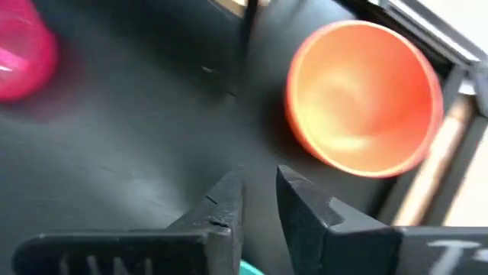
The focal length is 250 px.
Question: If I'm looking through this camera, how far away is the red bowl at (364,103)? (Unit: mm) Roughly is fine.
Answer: 293 millimeters

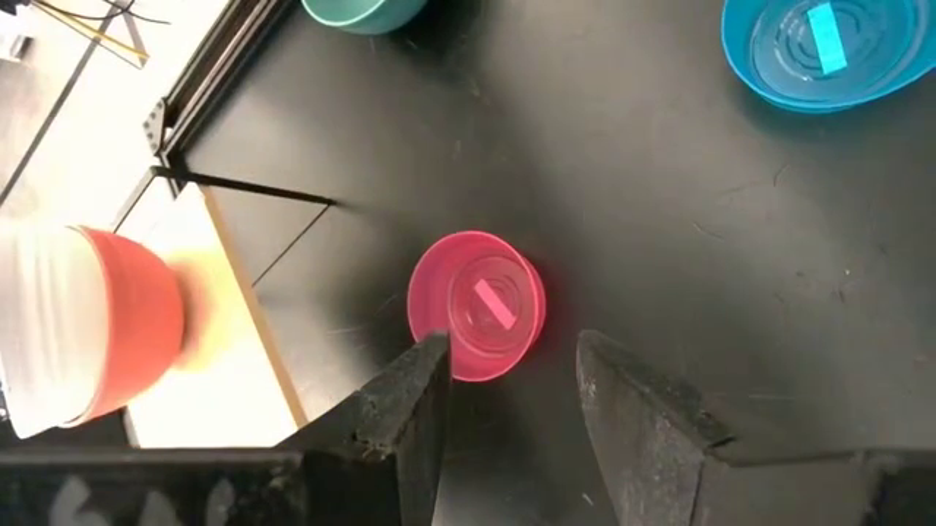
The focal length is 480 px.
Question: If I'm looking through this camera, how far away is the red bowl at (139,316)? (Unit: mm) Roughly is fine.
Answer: 333 millimeters

